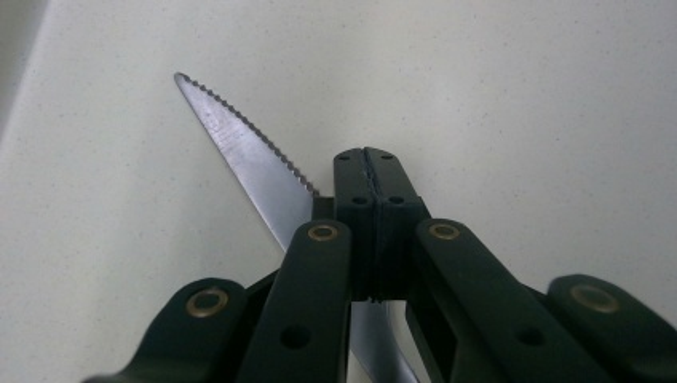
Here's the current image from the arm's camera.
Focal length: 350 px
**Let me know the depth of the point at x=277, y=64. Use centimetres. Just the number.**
11.4

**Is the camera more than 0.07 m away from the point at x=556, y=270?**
Yes

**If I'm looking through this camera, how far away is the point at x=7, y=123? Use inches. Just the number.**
4.5

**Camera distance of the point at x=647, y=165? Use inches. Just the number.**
4.3

